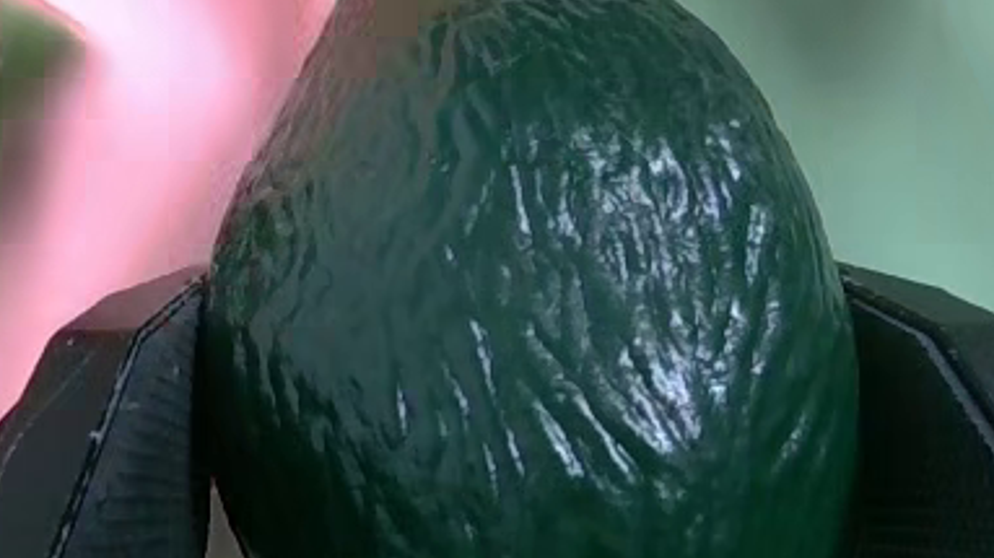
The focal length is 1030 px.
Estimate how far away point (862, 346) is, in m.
0.085
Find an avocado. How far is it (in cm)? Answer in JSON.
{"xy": [530, 356], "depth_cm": 7.0}
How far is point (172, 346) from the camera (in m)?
0.085
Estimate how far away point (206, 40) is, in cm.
16.6
